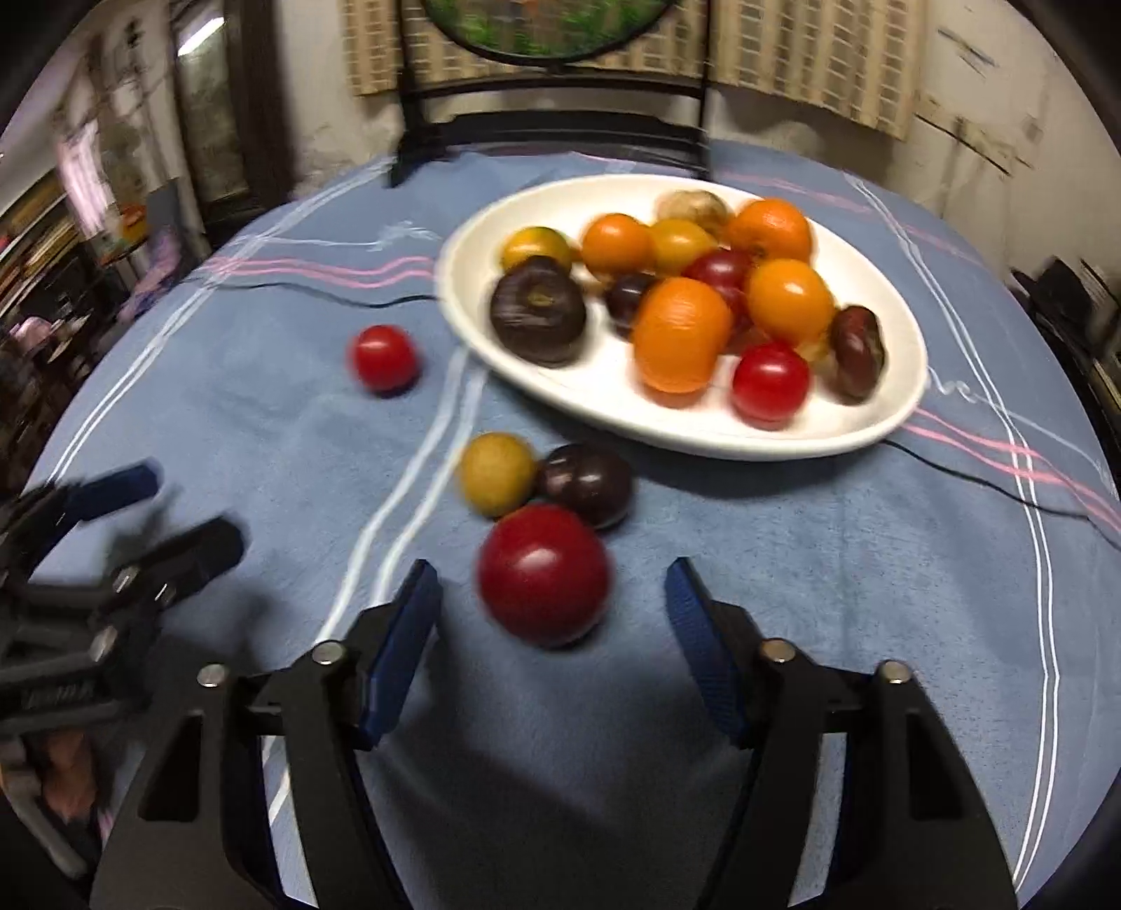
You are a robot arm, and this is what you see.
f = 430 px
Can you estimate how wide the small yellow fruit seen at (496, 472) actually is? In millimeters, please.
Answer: I'd say 25 mm.
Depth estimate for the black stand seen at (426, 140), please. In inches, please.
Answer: 16.1 in, roughly.
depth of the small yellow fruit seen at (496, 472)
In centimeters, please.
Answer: 13.5 cm or so.
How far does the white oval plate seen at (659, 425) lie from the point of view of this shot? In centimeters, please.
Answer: About 12.3 cm from the camera.
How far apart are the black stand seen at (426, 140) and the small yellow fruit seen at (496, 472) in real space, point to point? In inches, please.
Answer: Approximately 19.7 in.
